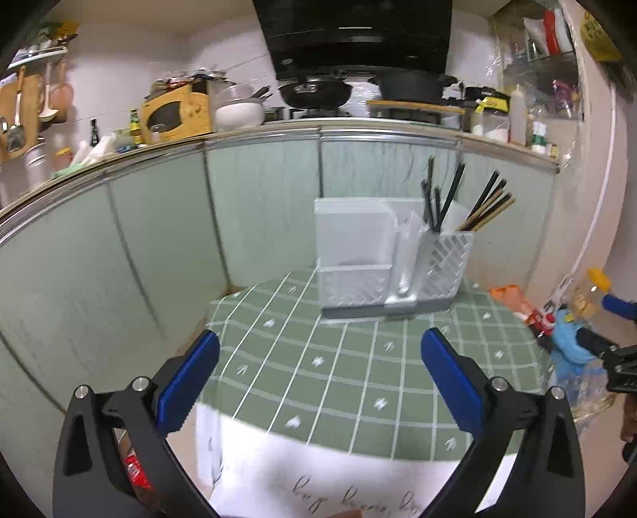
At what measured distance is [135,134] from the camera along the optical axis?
34.14 inches

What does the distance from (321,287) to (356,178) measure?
52.8cm

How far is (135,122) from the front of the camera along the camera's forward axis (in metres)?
0.846

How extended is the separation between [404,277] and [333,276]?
11.0 cm

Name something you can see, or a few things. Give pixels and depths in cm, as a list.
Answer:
- holder [382, 263]: 34.7 cm
- green checked tablecloth [339, 375]: 31.1 cm
- chopsticks [478, 207]: 29.5 cm

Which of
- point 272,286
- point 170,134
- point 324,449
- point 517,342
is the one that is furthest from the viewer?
point 170,134

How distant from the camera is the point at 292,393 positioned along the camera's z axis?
11.31 inches

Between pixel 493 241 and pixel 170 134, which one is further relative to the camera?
pixel 170 134

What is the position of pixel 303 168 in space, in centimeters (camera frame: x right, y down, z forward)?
(-4.9, -32.4, 77.6)

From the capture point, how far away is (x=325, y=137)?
70.9 centimetres

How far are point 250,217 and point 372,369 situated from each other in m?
0.767

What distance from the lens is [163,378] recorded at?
6.8 cm

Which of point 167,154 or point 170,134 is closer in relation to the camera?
point 167,154

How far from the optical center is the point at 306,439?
0.758 ft

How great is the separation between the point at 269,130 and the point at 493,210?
0.722 meters

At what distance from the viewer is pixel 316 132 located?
70.5cm

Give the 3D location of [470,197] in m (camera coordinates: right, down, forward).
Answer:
(0.505, -0.224, 0.680)

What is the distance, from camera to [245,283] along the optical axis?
3.628 feet
